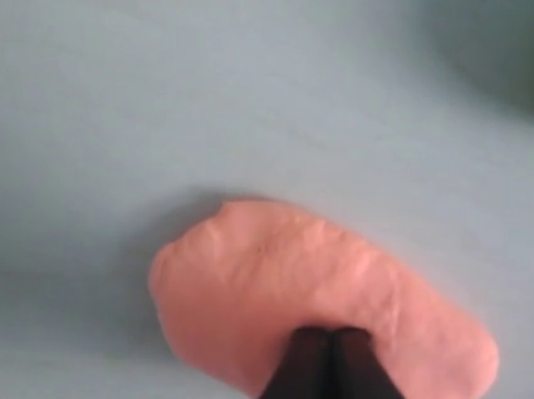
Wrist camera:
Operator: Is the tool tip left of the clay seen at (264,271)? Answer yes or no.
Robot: No.
